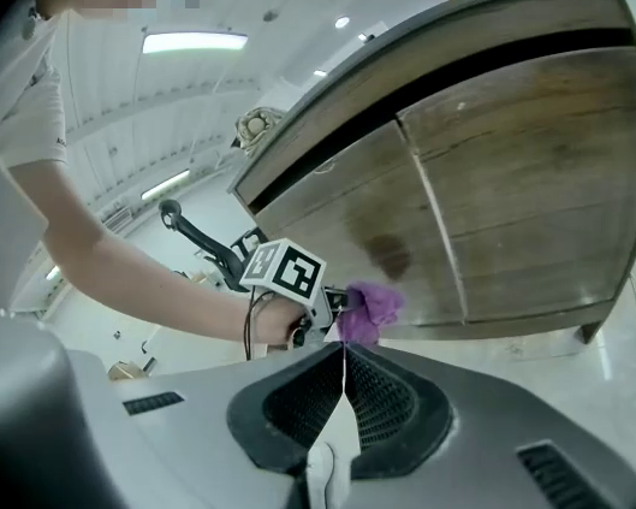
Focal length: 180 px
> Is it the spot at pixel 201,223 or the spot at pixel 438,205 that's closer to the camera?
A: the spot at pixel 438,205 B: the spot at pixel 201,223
A
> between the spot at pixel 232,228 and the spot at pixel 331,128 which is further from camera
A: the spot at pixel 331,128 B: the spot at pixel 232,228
B
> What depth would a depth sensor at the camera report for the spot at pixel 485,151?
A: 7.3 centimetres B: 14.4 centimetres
B
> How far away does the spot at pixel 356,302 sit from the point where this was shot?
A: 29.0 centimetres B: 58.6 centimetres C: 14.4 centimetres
A
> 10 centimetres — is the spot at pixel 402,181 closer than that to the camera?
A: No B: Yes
A
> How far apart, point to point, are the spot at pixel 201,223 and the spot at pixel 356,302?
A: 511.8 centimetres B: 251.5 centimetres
A
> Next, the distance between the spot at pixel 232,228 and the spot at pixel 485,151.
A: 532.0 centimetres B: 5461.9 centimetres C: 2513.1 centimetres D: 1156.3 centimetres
A
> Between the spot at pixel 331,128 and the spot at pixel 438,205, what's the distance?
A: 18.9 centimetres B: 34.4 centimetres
A
